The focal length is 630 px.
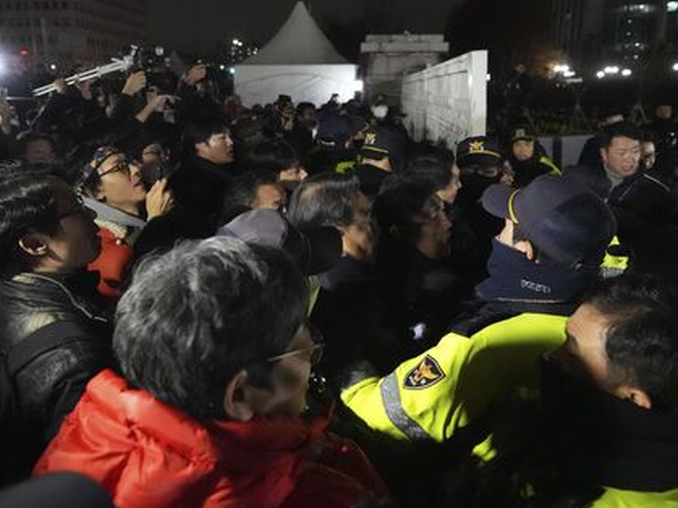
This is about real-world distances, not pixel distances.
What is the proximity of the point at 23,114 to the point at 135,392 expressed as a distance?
1612 cm

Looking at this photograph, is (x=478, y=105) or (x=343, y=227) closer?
(x=343, y=227)

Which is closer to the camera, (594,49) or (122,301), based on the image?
(122,301)

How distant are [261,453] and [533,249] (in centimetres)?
125

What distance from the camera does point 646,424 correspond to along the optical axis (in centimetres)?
135

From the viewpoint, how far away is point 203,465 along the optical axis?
1.20 m

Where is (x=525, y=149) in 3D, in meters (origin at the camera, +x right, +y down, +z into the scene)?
(1.85, -1.04, 6.20)

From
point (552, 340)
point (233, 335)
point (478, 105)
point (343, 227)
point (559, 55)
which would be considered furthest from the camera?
point (559, 55)

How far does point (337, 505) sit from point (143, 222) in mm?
3002

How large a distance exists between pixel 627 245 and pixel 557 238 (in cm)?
180

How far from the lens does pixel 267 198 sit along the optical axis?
3716 mm

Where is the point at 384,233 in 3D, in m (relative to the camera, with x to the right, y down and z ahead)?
(0.25, -0.11, 3.52)

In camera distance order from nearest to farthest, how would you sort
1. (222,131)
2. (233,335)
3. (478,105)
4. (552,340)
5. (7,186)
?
(233,335), (552,340), (7,186), (222,131), (478,105)

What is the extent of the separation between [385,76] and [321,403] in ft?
56.7

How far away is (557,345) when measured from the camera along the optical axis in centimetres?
182

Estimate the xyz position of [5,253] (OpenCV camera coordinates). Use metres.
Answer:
(-1.15, 0.00, 2.25)

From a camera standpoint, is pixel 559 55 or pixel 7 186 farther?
pixel 559 55

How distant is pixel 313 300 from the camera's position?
2294 millimetres

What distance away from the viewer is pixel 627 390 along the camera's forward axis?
1.42 metres

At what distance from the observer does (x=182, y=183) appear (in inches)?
195

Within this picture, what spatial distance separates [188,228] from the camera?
3.87 meters

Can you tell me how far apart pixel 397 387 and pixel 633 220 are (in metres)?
2.92

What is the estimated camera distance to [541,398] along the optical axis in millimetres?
1635
